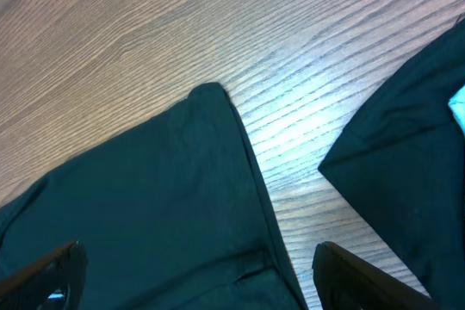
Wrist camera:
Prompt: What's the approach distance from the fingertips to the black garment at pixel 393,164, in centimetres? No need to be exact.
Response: Looks like 12 centimetres.

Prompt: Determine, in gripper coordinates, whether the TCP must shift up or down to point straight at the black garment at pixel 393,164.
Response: You'd move down.

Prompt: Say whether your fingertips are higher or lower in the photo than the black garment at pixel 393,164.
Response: In the photo, the fingertips appear lower than the black garment at pixel 393,164.

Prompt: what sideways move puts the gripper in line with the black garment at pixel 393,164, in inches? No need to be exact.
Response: It's 6 inches right.

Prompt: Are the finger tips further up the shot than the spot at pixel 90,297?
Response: Yes.

